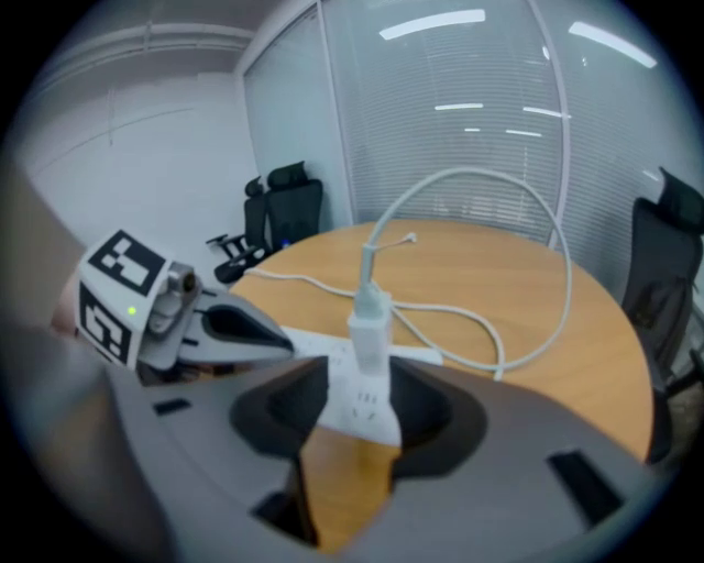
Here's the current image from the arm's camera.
<question>whats closer to the camera pixel (264, 235) or pixel (325, 318)</question>
<answer>Pixel (325, 318) is the nearer one.</answer>
<question>distance from camera to pixel (216, 348)?</question>
<answer>Depth: 0.108 meters.</answer>
<question>Give me the range from the camera to pixel (430, 299).</question>
<answer>It's 0.262 meters away.</answer>
<question>Quick one: pixel (415, 294) or pixel (476, 327), which is farther out from the camera?</question>
<answer>I'd go with pixel (415, 294).</answer>
<question>How far does the camera sit from pixel (268, 214)?</question>
<answer>1.180 meters.</answer>
